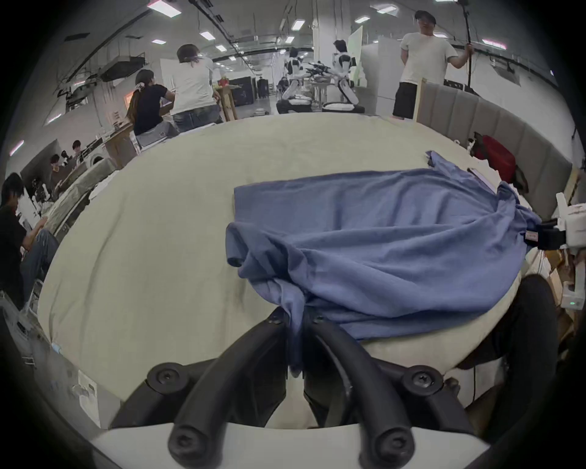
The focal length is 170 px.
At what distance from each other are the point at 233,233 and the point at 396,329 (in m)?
0.17

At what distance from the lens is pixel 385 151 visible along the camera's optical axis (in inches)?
15.62

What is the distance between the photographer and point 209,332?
0.13 meters

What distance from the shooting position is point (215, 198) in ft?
0.87

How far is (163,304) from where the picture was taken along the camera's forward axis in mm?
144

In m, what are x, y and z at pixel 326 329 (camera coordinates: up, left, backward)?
(-0.049, -0.017, -0.080)

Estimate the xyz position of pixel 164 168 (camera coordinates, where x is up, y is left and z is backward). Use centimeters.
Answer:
(20.7, 40.4, -41.9)

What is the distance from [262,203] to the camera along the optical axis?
23.7 centimetres

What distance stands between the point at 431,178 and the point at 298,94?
3889 millimetres

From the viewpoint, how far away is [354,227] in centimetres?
18.6

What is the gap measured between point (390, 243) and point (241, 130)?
27.04 inches

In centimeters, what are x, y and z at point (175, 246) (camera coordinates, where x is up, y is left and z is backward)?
(-1.5, 15.9, -19.9)

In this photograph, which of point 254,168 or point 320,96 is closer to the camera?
point 254,168

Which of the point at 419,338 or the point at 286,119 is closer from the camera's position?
the point at 419,338

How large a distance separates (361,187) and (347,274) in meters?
0.17

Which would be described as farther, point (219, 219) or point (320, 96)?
point (320, 96)

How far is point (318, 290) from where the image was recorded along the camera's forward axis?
127mm

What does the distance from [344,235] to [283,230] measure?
71mm

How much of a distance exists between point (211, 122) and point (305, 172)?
127.2cm

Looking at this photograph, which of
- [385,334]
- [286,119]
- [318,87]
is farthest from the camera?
[318,87]

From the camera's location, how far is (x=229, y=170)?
1.107 feet

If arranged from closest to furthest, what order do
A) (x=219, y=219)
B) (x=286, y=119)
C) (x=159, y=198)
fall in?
1. (x=219, y=219)
2. (x=159, y=198)
3. (x=286, y=119)

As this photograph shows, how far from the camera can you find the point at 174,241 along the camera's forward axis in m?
0.21
